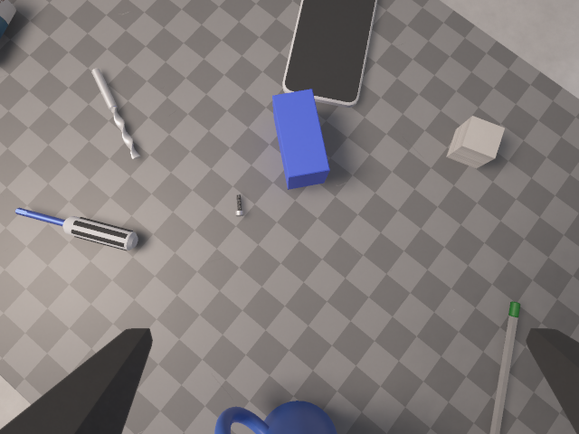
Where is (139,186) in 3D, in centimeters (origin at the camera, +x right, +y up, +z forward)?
(-13.5, 2.7, 31.4)

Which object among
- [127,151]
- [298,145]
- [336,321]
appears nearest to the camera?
[298,145]

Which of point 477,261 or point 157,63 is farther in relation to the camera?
point 157,63

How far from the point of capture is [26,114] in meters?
0.323

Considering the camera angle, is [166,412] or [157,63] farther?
[157,63]

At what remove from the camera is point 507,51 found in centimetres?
34.2

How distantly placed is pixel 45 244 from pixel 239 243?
16.8 cm

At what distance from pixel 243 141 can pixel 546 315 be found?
0.308 meters

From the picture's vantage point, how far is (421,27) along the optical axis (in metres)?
0.344

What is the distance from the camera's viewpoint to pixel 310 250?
308 mm

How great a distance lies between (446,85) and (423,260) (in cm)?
17.0

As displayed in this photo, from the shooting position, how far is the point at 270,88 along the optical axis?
331 millimetres

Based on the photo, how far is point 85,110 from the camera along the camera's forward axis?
1.065ft

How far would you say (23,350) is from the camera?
0.955 feet

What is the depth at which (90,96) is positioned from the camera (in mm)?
327

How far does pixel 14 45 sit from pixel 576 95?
1.489 meters

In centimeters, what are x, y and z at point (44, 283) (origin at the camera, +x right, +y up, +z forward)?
(-21.0, -5.7, 30.0)
